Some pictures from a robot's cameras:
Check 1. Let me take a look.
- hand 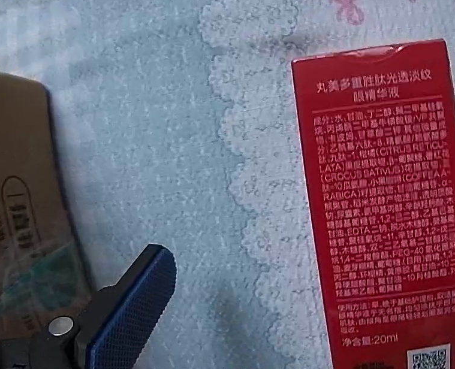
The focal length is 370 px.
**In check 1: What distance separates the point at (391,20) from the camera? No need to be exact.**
~112 millimeters.

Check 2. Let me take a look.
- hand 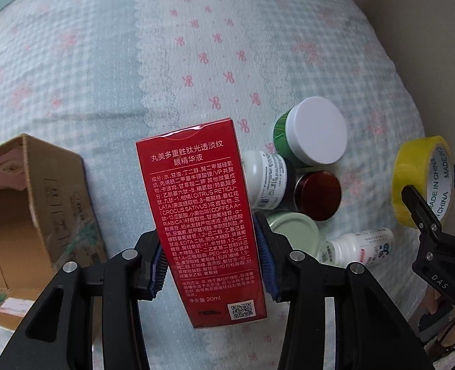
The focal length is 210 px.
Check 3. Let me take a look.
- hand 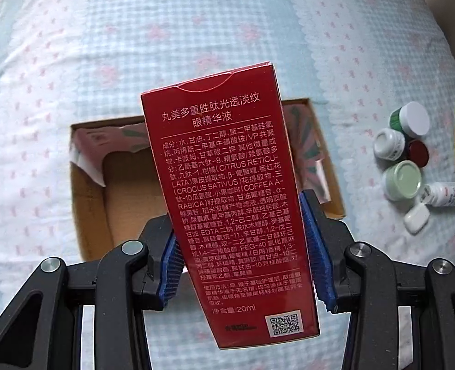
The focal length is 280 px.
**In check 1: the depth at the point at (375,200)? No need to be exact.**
~84 millimeters.

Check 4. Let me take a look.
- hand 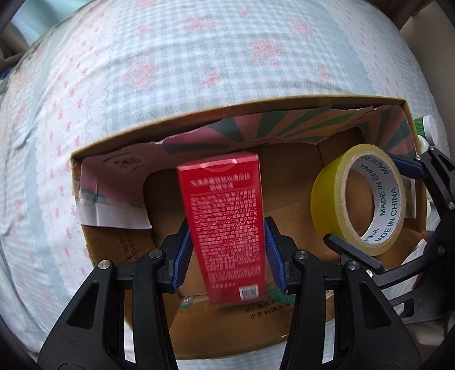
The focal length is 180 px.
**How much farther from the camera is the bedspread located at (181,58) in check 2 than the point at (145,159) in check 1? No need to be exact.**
64 millimeters.

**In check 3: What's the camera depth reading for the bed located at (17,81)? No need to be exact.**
~394 millimeters.

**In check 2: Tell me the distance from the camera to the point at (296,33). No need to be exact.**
~239 millimeters.

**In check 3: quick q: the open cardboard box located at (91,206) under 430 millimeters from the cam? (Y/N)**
Y.

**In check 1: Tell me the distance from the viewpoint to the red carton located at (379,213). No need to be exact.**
~84 millimeters.

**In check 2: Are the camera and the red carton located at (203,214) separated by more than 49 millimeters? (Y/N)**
Y.

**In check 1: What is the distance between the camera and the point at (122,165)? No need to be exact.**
~150 millimeters.

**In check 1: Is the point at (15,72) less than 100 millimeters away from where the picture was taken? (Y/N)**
N.

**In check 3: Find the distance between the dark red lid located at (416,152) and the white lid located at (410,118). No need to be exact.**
~65 millimeters.

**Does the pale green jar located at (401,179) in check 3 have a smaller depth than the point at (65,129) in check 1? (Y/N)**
N.

